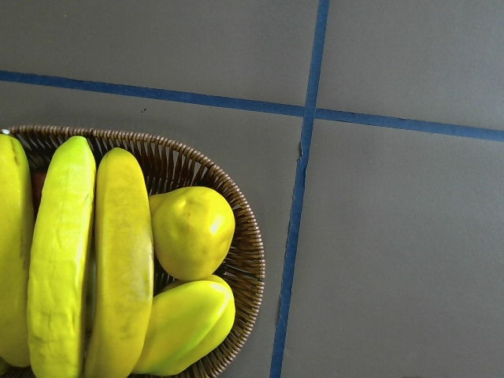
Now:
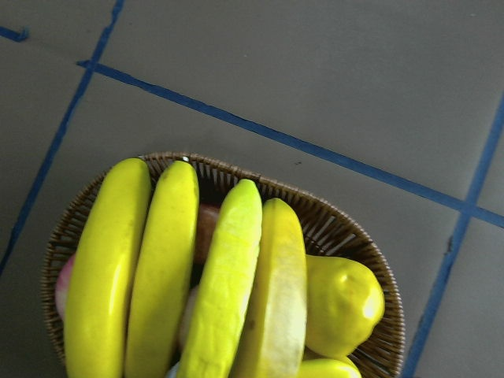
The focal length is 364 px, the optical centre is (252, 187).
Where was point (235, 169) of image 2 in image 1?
[66, 130]
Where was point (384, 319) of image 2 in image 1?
[243, 232]
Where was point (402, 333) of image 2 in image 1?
[259, 239]
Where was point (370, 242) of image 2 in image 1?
[212, 165]
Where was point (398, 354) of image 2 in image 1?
[260, 259]
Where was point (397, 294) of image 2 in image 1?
[247, 206]
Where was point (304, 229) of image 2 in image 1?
[156, 171]
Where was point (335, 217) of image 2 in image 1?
[177, 151]
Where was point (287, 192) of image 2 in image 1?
[126, 139]
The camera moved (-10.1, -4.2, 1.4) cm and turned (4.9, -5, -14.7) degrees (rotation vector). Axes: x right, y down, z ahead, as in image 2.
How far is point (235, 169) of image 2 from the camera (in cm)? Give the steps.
Same point in image 1: (66, 130)
Lens distortion: small
With the camera's turn undone = (66, 130) rotated by (-4.9, 5, 14.7) degrees = (122, 124)
Shift in x = 122 - 235 = -113 px
Pixels from centre = 122 - 252 = -130 px
Depth = (focal length · move right - pixels from centre · move ahead) / shift = (364 · (-10.1) - (-130) · 1.4) / (-113) = (-3676.4 - (-182)) / (-113) = -3494.4 / (-113) = 30.9 cm
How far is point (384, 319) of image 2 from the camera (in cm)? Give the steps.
Same point in image 1: (243, 232)
Lens distortion: small
With the camera's turn undone = (243, 232) rotated by (-4.9, 5, 14.7) degrees = (259, 264)
Shift in x = 259 - 384 = -125 px
Pixels from centre = 259 - 252 = 7 px
Depth = (focal length · move right - pixels from centre · move ahead) / shift = (364 · (-10.1) - 7 · 1.4) / (-125) = (-3676.4 - 9.8) / (-125) = -3686.2 / (-125) = 29.5 cm
